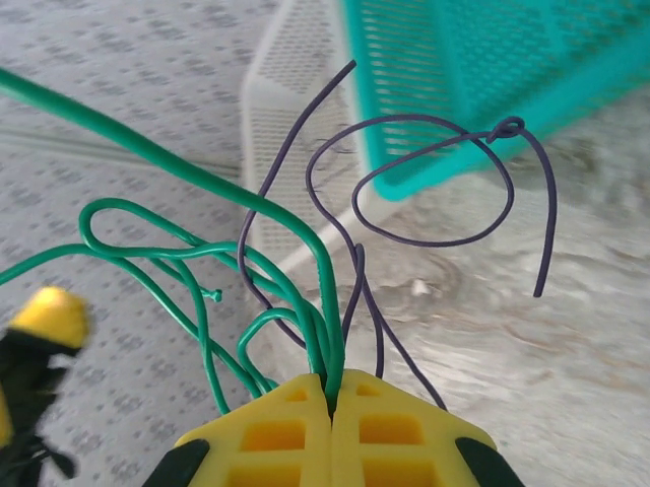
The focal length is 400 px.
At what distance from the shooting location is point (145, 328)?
2.657 ft

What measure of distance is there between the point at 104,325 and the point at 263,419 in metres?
0.831

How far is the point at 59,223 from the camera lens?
0.785 metres

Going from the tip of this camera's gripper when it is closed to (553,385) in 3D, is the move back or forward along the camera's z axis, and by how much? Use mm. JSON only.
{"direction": "forward", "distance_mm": 210}

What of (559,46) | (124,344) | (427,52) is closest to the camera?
(559,46)

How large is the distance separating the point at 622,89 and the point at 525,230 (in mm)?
119

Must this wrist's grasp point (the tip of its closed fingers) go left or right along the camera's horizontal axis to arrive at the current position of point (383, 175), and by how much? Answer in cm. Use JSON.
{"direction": "right", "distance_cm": 4.7}

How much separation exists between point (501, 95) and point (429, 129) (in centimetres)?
6.8

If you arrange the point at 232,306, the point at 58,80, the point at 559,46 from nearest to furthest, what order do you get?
1. the point at 559,46
2. the point at 58,80
3. the point at 232,306

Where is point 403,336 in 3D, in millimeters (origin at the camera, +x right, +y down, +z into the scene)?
(87, 104, 446)

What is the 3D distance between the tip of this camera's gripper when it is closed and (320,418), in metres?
0.024

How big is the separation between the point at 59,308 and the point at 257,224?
0.937ft

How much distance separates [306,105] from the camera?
2.164 feet

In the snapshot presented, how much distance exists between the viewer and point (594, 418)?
27.8 centimetres

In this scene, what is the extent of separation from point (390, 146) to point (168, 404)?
2.325 feet

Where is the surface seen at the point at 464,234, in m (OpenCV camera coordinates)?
(0.134, -0.009, 0.383)

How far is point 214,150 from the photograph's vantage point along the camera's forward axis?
0.936m

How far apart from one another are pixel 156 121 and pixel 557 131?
739 mm

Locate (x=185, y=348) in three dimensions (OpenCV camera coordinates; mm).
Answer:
(-299, 222, 839)

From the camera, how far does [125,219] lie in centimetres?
85.3

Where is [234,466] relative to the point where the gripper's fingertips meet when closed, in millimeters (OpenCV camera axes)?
(-15, -3, -35)

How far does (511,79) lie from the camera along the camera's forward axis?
1.127 ft

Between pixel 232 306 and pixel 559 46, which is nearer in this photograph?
pixel 559 46

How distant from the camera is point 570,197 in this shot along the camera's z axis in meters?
0.300

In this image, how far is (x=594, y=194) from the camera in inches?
11.25

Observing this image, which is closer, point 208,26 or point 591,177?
point 591,177

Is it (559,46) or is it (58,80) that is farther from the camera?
(58,80)
